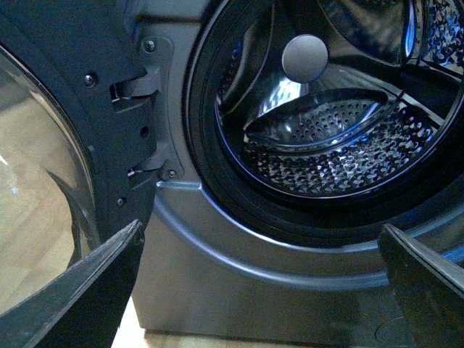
By how much should the gripper move forward to bring its tips level with the washing machine at pixel [240, 289]? Answer in centimetres. Format: JSON
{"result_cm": 22.9}
on the wrist cam picture how far up or down is the washing machine at pixel [240, 289] from where the fingers aim
Answer in centimetres. Format: JSON Positive means up.
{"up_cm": -31.5}
